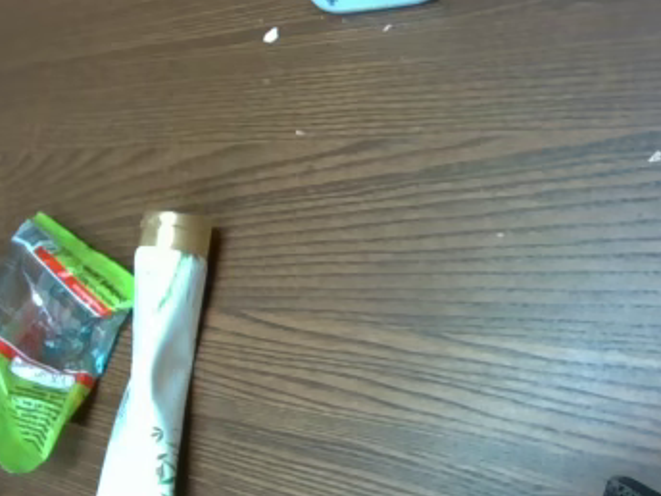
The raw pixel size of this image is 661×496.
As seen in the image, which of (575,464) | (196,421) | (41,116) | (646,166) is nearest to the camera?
(575,464)

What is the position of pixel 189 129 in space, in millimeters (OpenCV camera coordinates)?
(-109, -90, 478)

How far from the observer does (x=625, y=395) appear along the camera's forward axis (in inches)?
12.49

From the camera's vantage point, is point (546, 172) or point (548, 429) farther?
point (546, 172)

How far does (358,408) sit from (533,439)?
3.89 inches

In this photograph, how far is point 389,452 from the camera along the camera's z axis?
356 millimetres

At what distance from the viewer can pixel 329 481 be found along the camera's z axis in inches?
14.37

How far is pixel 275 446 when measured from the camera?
1.259 ft

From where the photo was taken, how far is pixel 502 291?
354mm

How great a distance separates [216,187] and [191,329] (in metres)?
0.107

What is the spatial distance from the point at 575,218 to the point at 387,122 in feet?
0.433

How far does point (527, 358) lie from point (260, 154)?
8.89 inches

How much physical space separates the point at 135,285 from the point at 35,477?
186 millimetres

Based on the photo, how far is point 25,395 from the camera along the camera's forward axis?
424 mm

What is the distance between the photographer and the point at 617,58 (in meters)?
0.362

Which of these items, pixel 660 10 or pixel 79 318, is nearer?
pixel 660 10

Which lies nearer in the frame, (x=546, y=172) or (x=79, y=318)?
(x=546, y=172)

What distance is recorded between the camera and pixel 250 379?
403 mm

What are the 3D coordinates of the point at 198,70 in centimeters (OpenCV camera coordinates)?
(-10.4, -13.9, 49.0)

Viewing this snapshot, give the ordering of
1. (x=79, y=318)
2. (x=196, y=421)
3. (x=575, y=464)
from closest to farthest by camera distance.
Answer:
(x=575, y=464), (x=196, y=421), (x=79, y=318)

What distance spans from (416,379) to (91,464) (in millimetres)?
251

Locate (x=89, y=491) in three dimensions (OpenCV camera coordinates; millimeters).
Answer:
(-175, 177, 432)

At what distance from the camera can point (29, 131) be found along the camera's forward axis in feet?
1.824
